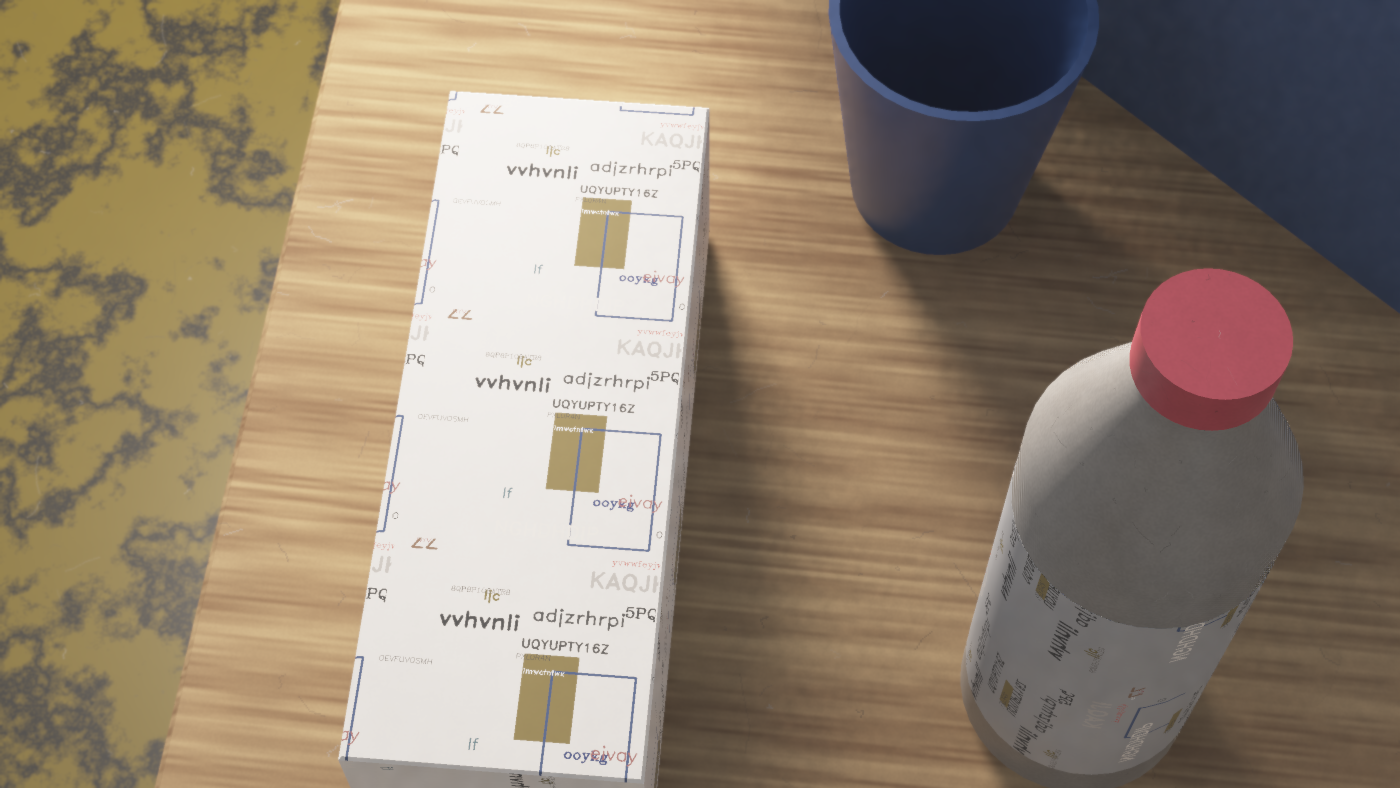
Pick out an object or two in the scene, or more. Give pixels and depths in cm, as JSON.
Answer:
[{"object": "cup", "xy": [952, 65], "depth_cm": 66.8}]

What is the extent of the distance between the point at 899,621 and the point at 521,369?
129mm

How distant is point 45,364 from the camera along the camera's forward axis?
4.401 feet

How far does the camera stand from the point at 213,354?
1.345 metres

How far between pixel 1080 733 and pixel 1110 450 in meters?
0.117

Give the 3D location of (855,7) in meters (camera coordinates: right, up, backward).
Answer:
(0.045, 0.111, -0.626)

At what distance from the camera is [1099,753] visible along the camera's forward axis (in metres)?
0.557

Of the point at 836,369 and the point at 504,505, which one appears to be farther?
the point at 836,369

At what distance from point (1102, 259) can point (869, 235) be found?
71mm

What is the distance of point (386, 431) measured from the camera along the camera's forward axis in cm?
63.8

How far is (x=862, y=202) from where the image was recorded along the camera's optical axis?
2.175 ft

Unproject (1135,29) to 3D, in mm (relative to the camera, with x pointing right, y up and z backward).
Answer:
(132, 110, -661)

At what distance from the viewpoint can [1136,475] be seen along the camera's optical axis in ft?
1.487

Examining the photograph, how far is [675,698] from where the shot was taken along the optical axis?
598mm

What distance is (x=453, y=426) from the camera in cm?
56.4

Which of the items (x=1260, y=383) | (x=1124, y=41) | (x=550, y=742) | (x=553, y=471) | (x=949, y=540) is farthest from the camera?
(x=1124, y=41)

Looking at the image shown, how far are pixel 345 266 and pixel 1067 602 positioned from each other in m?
0.272

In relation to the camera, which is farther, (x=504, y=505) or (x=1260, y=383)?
(x=504, y=505)
